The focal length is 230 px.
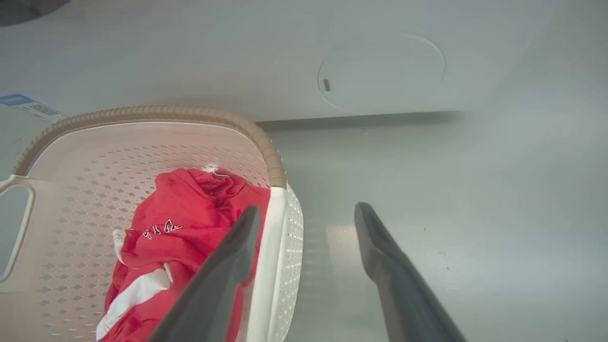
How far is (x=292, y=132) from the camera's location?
286 millimetres

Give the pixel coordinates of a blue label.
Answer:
(29,107)

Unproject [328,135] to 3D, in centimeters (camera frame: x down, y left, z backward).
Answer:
(-6.3, -2.9, -27.2)

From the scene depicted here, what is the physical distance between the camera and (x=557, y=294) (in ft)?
0.58

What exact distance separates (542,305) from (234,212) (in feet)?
0.91

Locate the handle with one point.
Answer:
(273, 247)

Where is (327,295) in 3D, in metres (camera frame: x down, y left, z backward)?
(0.111, -0.026, -0.245)

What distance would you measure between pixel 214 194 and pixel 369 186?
0.16 metres

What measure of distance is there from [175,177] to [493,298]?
310 millimetres

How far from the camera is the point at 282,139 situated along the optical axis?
0.29 meters

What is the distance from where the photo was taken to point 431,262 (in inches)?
8.56

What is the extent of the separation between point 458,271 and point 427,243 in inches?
1.39

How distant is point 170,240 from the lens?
208mm

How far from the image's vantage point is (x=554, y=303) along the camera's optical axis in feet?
0.58

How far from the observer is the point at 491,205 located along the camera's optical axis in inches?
8.31

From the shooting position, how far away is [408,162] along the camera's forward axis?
240 mm
